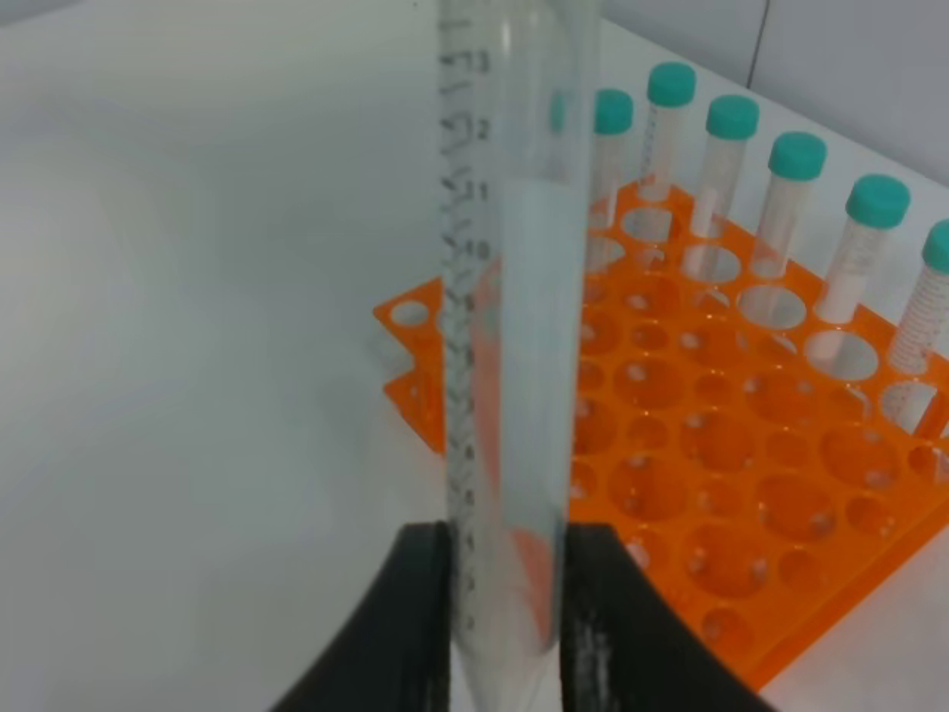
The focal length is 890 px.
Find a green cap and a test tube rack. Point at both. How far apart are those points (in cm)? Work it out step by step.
Green cap: at (878, 203), depth ≈ 34.0 cm
Test tube rack: at (752, 475), depth ≈ 33.0 cm
Difference in the image plane ≈ 11.3 cm
Depth difference = 34.0 - 33.0 = 1.0 cm
Distance = √(difference in the image plane² + depth difference²) = √(11.3² + 1.0²) = 11.3 cm
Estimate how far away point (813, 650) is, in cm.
34.0
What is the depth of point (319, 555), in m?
0.368
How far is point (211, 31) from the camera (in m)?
0.670
